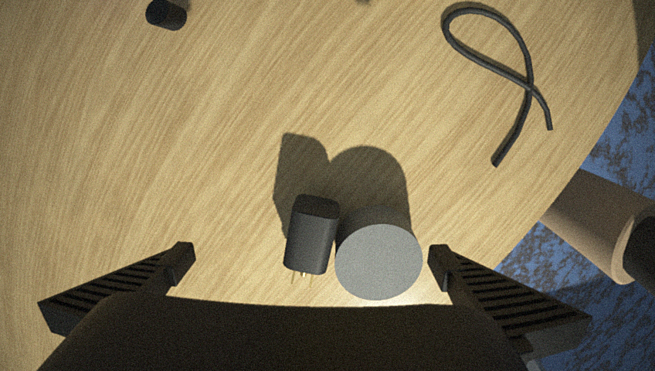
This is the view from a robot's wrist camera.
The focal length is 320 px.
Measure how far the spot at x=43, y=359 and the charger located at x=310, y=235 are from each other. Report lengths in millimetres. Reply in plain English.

Straight-line distance, the spot at x=43, y=359 to the charger located at x=310, y=235: 541mm.

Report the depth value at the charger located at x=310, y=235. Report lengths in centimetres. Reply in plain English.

Looking through the camera, the charger located at x=310, y=235 is about 18.9cm away.

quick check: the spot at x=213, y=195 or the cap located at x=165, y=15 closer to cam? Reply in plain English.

When the spot at x=213, y=195 and the cap located at x=165, y=15 are compared by distance to the camera, the closer is the cap located at x=165, y=15.

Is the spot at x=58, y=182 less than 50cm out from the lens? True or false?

true

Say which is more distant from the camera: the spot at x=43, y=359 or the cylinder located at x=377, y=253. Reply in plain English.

Checking the spot at x=43, y=359 against the cylinder located at x=377, y=253, the farther from the camera turns out to be the spot at x=43, y=359.

